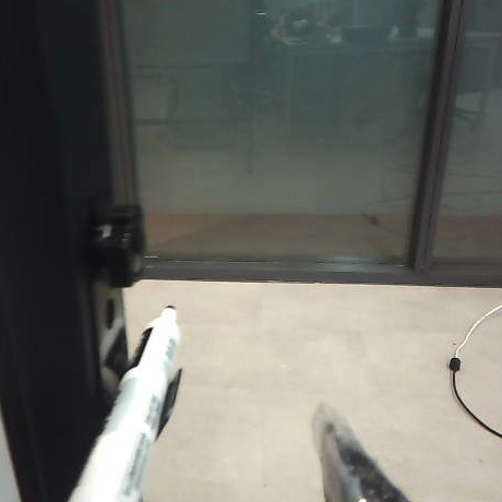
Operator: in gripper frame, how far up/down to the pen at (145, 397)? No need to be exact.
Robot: down: 3 centimeters
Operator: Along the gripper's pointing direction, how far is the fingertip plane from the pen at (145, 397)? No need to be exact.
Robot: ~3 centimeters
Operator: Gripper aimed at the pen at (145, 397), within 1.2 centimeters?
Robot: no
